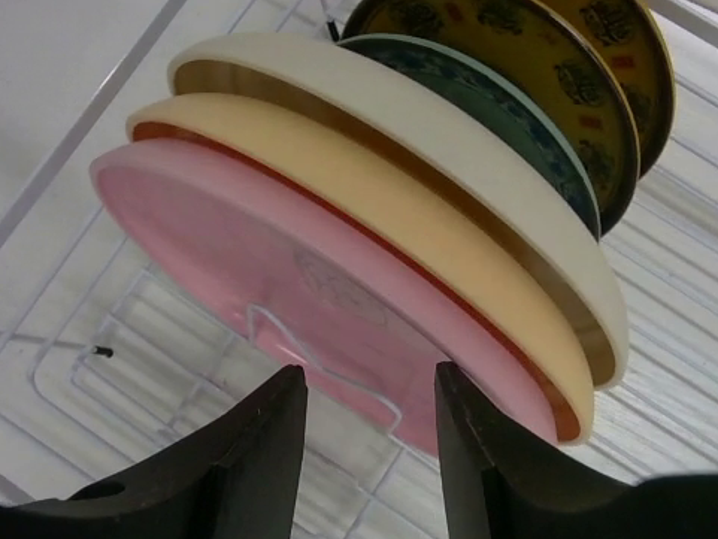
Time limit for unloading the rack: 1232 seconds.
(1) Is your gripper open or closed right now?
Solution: Open
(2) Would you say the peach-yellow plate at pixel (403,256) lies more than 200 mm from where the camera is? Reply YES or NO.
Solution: NO
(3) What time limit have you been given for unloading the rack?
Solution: 1232 seconds
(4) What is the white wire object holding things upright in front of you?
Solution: A dish rack
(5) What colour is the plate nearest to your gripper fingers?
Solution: Pink
